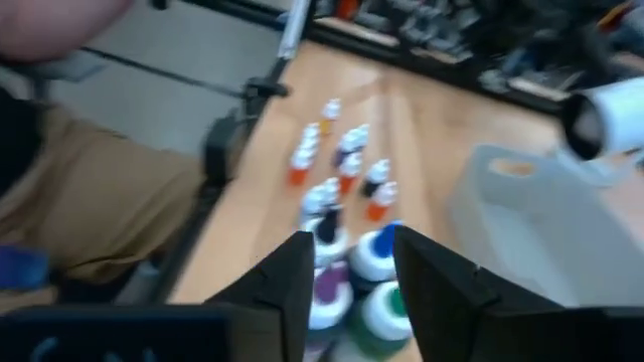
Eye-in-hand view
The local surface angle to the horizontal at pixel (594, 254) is 86 degrees.
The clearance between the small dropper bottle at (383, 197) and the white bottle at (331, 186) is 37 millimetres.
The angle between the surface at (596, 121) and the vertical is 35 degrees.
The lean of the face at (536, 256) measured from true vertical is 88 degrees.
